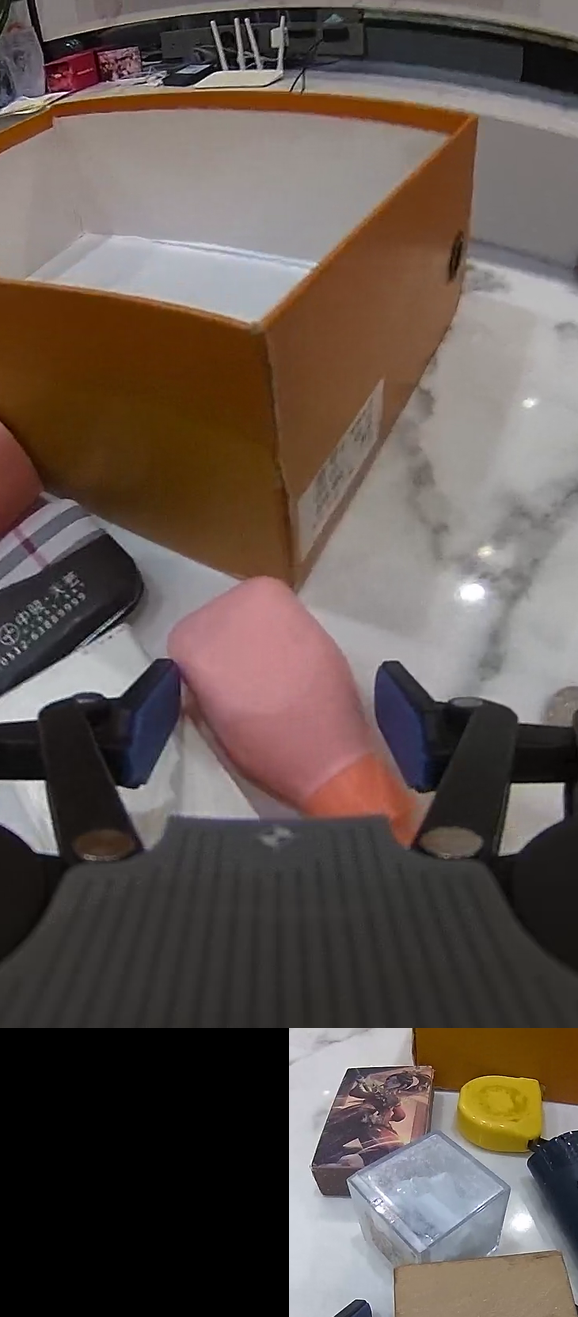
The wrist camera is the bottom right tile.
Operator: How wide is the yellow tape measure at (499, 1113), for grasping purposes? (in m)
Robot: I'd say 0.047 m.
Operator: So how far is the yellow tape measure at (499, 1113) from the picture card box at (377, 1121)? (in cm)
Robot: About 6.6 cm, straight-line.
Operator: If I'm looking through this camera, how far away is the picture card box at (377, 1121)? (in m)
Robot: I'd estimate 0.193 m.
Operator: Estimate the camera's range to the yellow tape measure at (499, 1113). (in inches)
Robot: Somewhere near 8.0 in.
